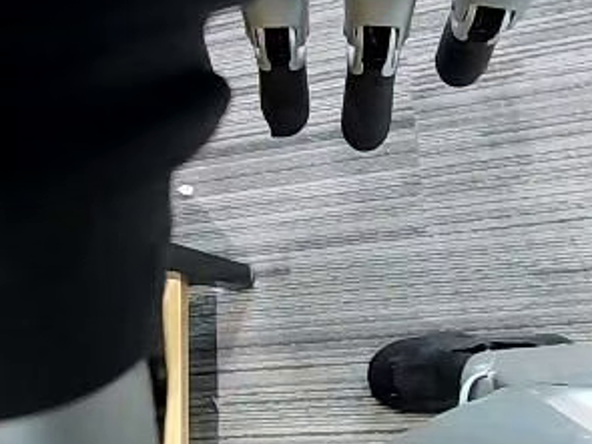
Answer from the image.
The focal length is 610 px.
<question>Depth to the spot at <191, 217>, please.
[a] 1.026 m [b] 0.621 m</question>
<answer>b</answer>
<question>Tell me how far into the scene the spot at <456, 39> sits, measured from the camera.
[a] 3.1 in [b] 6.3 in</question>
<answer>b</answer>
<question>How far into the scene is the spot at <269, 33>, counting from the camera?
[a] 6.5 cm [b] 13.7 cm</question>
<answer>b</answer>
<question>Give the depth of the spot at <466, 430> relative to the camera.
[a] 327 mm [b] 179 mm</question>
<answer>b</answer>
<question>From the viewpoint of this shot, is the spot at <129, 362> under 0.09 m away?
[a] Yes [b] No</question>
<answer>a</answer>
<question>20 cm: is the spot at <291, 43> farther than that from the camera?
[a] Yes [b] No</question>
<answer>b</answer>
